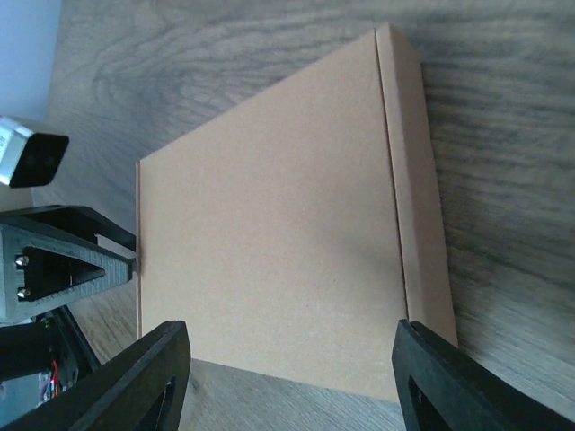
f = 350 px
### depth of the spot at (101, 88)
Roughly 40.3 cm.

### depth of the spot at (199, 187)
Roughly 19.8 cm.

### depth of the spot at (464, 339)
Roughly 13.2 cm.

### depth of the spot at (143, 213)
Roughly 24.7 cm.

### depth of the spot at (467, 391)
Roughly 6.2 cm.

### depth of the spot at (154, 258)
Roughly 23.1 cm.

